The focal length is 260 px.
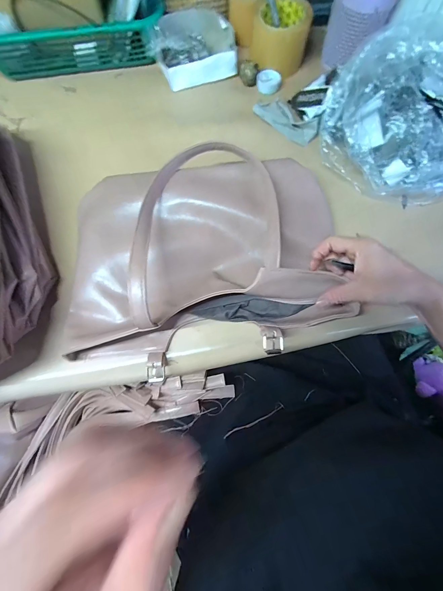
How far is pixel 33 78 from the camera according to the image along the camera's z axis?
508 millimetres

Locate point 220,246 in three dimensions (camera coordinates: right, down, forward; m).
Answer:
(-0.001, -0.074, 0.393)

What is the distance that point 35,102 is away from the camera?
50.2 cm

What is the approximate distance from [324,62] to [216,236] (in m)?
0.419

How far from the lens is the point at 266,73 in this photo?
1.613 feet

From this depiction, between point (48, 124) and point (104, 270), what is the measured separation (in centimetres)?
34.3

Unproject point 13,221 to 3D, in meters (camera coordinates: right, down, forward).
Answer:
(-0.290, -0.103, 0.366)

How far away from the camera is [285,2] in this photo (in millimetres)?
473

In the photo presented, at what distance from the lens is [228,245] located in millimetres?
393

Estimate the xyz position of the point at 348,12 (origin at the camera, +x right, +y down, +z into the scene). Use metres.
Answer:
(0.203, -0.453, 0.422)

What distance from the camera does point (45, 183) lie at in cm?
45.0

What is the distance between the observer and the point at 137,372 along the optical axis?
1.292ft

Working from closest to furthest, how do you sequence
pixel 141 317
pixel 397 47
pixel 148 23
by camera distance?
pixel 141 317 → pixel 397 47 → pixel 148 23

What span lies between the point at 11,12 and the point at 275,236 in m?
0.592

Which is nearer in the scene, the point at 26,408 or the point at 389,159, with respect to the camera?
the point at 389,159

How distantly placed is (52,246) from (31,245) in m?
0.041

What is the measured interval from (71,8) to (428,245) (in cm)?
73.5

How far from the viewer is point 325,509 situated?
0.620 feet

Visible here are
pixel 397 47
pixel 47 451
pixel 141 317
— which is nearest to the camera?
pixel 141 317

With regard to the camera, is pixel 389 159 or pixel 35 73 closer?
pixel 389 159

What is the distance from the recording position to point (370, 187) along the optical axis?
42.2cm

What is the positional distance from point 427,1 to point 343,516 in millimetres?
667

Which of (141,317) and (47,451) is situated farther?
(47,451)
